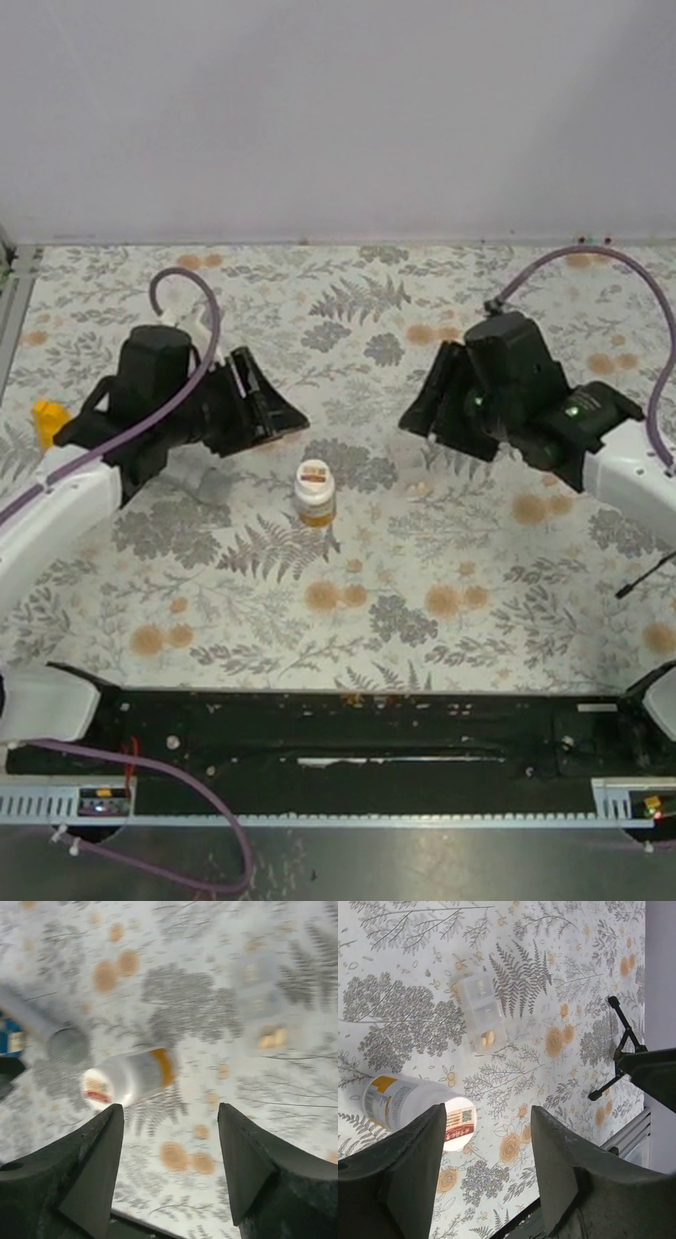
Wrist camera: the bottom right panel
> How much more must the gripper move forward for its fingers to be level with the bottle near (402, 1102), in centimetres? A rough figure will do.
About 4 cm, forward only.
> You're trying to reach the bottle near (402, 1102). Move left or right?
I'm going with left.
